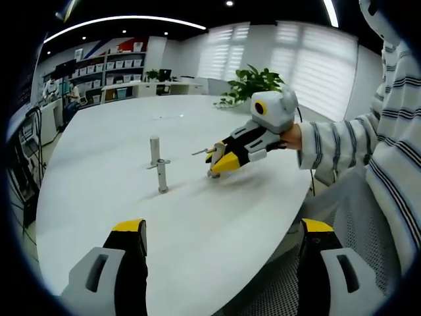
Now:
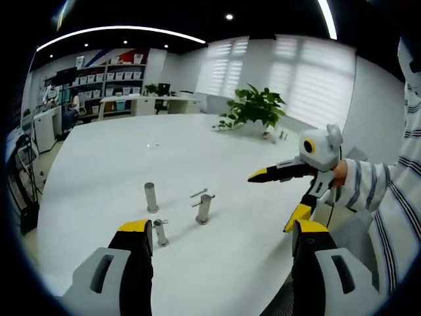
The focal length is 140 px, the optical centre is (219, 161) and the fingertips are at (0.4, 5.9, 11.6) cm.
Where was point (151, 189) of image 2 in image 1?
[156, 141]
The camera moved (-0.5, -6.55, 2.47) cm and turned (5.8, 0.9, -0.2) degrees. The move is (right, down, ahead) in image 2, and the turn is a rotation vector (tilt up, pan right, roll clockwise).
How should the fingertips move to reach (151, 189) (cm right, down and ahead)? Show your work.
Same point in image 1: (156, 141)
Lens distortion: too large to triangulate
Depth by eye ~ 22.7 cm
Right of the camera ~ -12.3 cm
Down from the camera ~ 5.0 cm
From the fingertips = (right, down, depth) - fingertips = (-12.3, 5.0, 22.7) - (0.4, 5.9, 11.6) = (-12.7, -0.9, 11.1) cm
Between the fingers? no
